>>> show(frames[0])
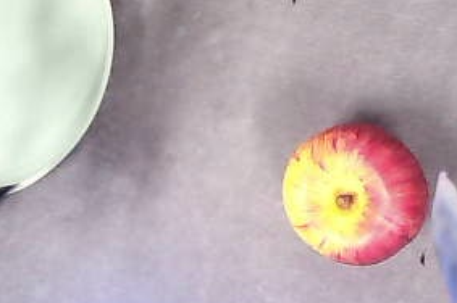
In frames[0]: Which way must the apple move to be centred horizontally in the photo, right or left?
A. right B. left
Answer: B
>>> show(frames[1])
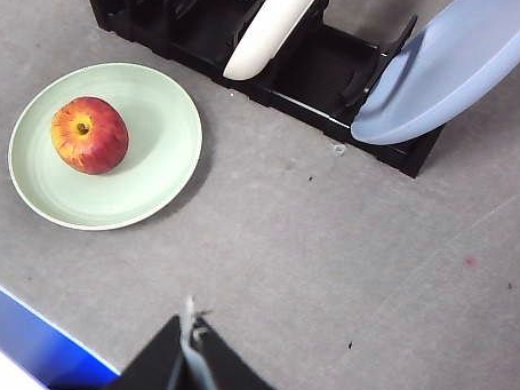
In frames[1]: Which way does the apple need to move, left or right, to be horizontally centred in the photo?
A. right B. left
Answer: A
